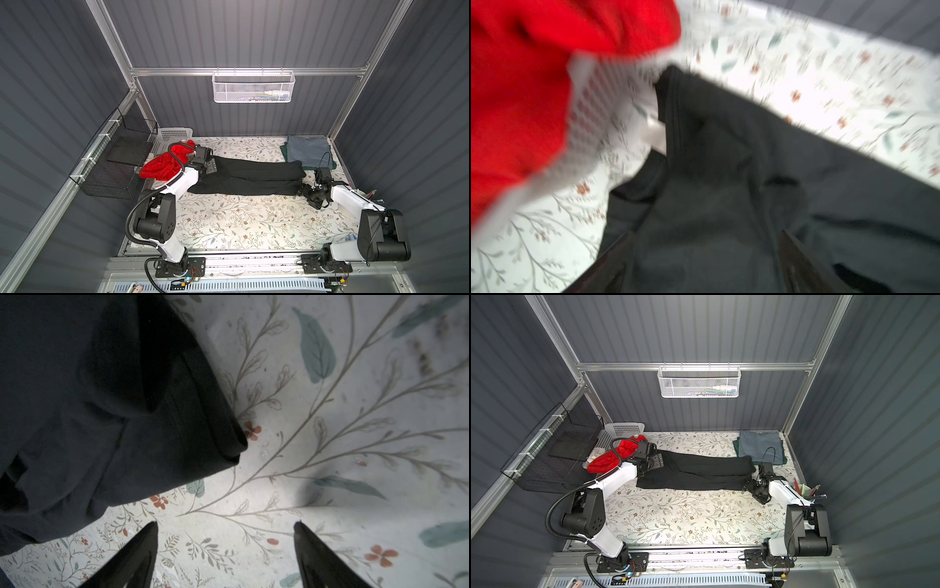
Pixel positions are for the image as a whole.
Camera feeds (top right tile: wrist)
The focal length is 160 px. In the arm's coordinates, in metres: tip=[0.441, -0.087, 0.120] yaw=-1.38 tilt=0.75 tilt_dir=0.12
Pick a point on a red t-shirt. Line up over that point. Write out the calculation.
Red t-shirt: pixel (521, 76)
Going straight down, the gripper lands at: (698, 219)
Gap right in the picture ≈ -0.088 m
Gap up in the picture ≈ 0.075 m
Picture right, in the arm's axes = (cos(yaw), sin(yaw)) = (cos(-1.38), sin(-1.38)) = (0.190, -0.982)
Picture up, in the arm's axes = (-sin(yaw), cos(yaw)) = (0.982, 0.190)
Move = gap right × picture right + gap up × picture up = -0.088 × (0.190, -0.982) + 0.075 × (0.982, 0.190) = (0.057, 0.101) m
New position = tip + move = (0.441, -0.087) + (0.057, 0.101) = (0.498, 0.014) m
Length of the move = √(0.057² + 0.101²) = 0.116 m
Lined up to begin with (within 0.02 m)? 0.116 ≥ 0.02, so no
